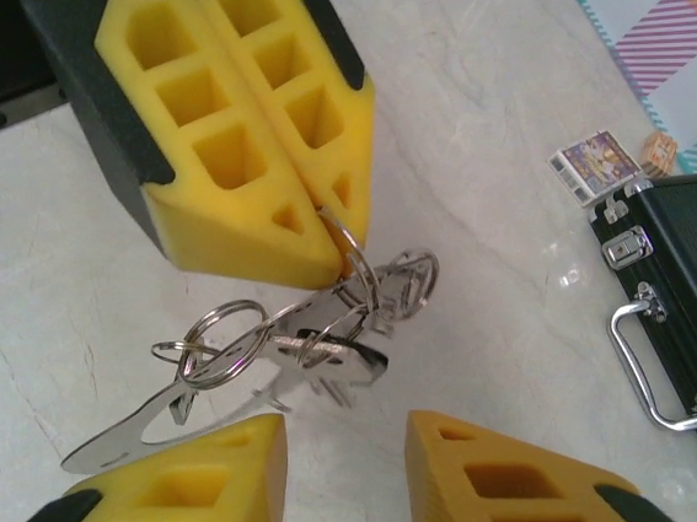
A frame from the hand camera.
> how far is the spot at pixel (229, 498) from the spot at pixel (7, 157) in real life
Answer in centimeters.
35
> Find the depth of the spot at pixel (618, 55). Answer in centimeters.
64
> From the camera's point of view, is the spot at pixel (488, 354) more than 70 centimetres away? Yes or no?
no
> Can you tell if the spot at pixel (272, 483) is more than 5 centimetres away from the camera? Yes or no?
yes
